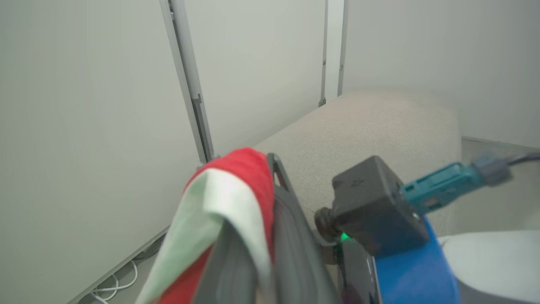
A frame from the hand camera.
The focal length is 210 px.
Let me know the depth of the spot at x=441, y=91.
Approx. 1086 mm.
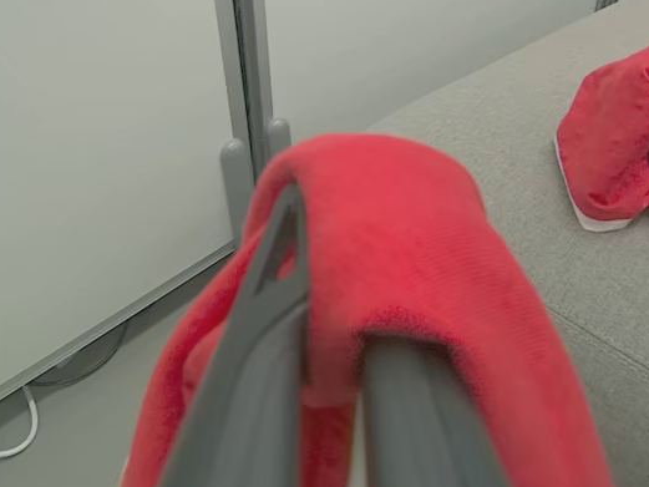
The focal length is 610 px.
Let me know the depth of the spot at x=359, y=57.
Approx. 910 mm.
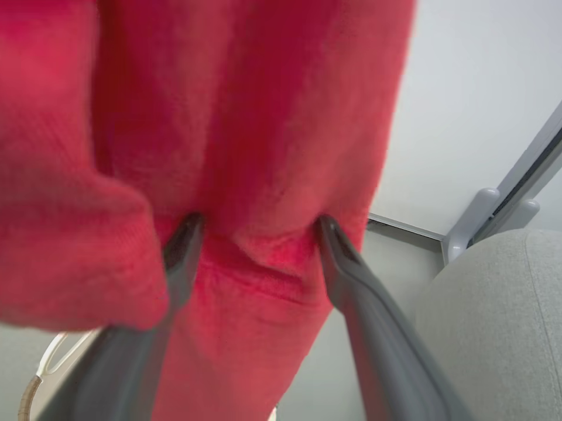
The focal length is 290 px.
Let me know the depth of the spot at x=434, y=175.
Approx. 642 mm.
